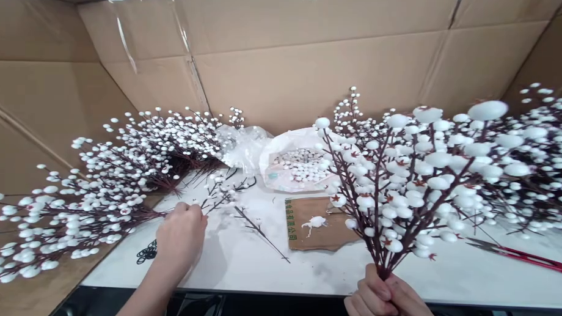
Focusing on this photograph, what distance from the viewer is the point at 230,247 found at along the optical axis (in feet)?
1.136

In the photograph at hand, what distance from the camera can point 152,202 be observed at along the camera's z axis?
18.73 inches

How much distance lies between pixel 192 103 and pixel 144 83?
174mm

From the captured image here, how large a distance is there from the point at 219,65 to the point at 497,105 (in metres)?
0.664

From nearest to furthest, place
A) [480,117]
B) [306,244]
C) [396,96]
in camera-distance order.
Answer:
[480,117], [306,244], [396,96]

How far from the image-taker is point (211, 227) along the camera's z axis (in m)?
0.400

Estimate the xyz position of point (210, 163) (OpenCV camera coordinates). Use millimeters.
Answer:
(-252, 27, 662)

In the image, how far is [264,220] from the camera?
1.347 feet

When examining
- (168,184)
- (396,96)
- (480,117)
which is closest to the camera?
(480,117)

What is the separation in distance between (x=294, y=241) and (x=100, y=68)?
33.56 inches

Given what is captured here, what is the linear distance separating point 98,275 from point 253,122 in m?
0.621

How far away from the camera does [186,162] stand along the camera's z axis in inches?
24.45

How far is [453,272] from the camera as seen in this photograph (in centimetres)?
31.1

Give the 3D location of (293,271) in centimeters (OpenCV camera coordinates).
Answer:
(1.8, 23.8, 30.4)

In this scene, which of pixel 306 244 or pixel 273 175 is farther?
pixel 273 175

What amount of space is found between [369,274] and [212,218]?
327 millimetres

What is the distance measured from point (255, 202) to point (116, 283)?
0.960 feet

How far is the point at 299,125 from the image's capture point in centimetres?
70.4

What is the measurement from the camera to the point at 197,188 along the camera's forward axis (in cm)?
53.1

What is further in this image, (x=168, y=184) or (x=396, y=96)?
(x=396, y=96)

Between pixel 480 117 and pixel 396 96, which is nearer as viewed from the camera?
pixel 480 117

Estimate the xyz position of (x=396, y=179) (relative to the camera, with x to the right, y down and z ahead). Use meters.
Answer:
(0.112, 0.028, 0.193)

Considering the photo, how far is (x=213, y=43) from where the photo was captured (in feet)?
1.750
